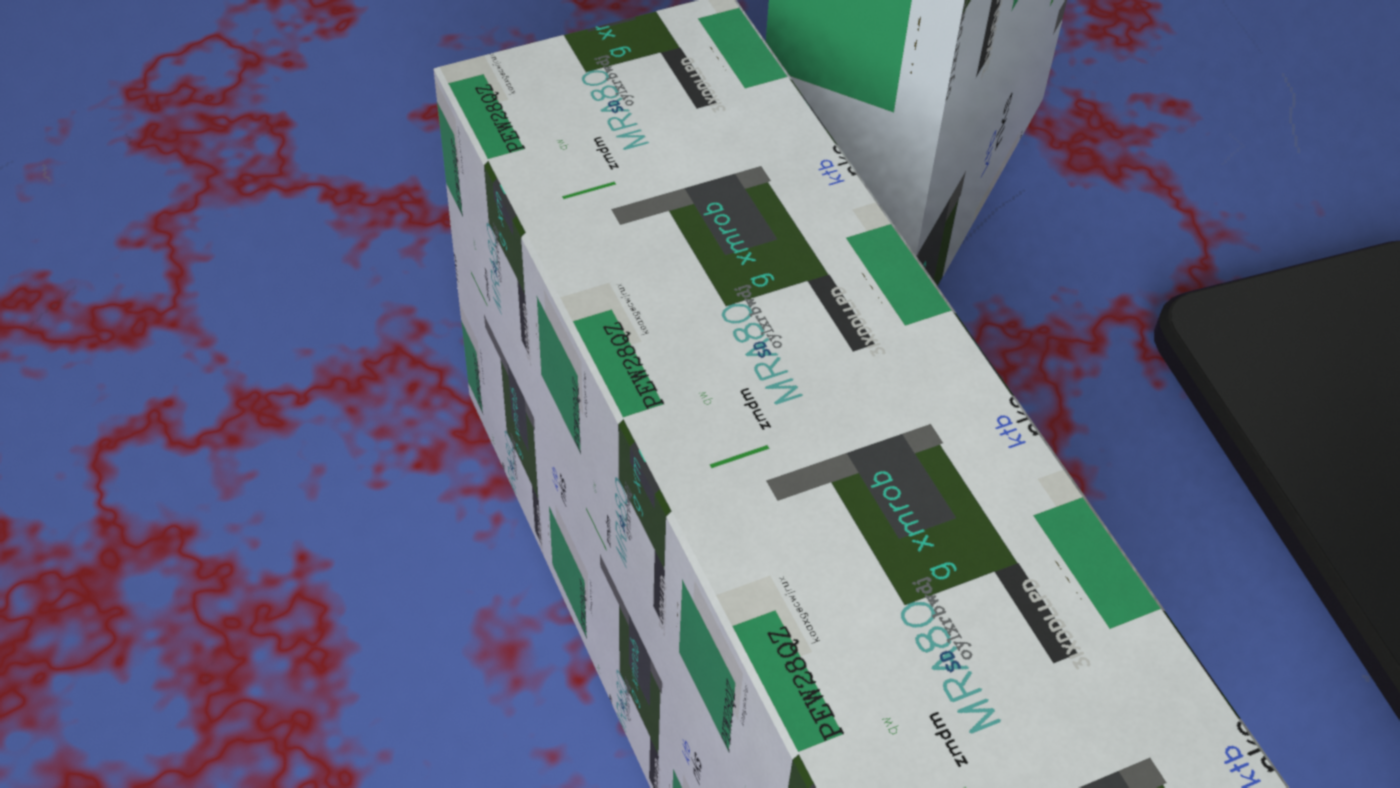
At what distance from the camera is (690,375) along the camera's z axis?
246 mm

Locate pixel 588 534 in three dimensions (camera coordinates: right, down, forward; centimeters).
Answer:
(-1.8, 2.3, 28.4)

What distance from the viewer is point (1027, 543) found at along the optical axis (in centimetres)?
23.0

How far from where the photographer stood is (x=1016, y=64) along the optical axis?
0.361 m

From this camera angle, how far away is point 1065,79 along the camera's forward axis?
1.378 feet

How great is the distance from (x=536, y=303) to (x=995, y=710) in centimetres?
9.6

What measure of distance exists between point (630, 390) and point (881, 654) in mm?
53

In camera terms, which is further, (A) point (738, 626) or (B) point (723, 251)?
(B) point (723, 251)

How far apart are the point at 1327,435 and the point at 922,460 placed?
14.0cm

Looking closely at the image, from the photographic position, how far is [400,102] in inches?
16.02

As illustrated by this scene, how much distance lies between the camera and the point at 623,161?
27.3 cm

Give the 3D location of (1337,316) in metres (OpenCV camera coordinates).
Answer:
(0.132, -0.016, 0.364)

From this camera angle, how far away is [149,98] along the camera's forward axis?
40.5cm

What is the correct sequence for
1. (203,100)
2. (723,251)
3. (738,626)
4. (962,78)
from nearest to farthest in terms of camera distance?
(738,626), (723,251), (962,78), (203,100)

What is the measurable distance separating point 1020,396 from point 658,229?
0.121 m

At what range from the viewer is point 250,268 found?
0.373 metres

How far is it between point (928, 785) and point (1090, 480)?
149 millimetres

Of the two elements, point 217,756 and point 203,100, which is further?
point 203,100

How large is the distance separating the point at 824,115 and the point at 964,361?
0.288 ft

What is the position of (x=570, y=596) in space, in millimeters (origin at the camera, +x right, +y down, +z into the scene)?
(-23, 37, 316)

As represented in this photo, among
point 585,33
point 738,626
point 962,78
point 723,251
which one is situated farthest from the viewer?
point 962,78

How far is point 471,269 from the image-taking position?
0.309 meters
